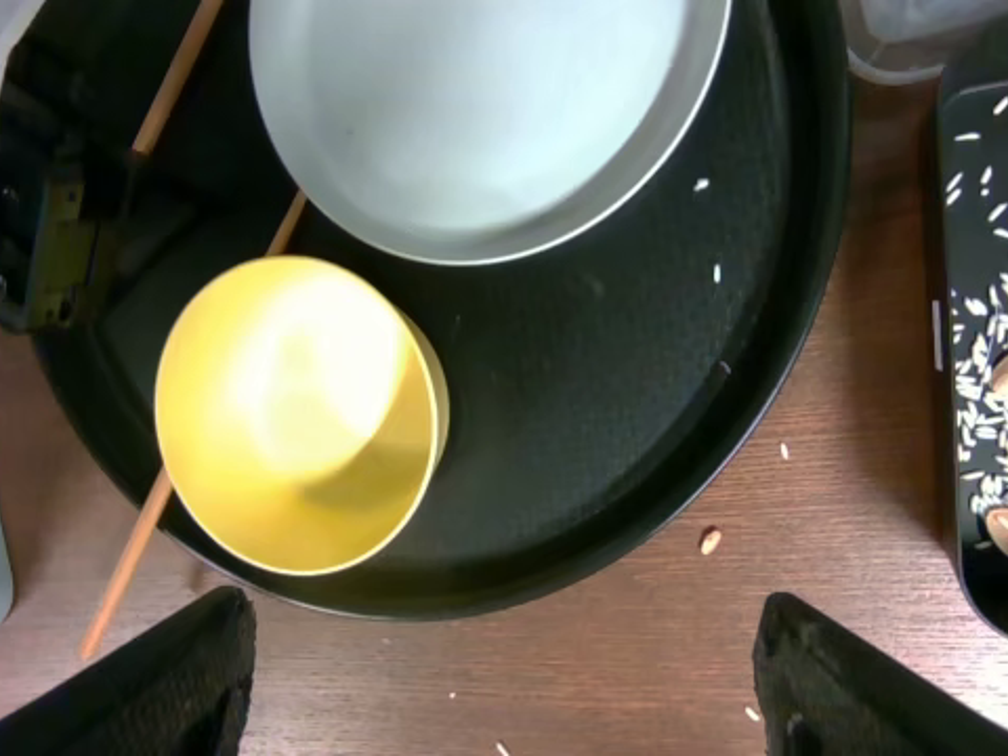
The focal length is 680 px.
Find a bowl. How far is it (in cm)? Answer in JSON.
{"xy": [303, 406], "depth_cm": 30.2}
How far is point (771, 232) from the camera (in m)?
0.24
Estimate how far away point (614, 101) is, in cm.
25.7
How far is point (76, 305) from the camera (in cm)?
24.5
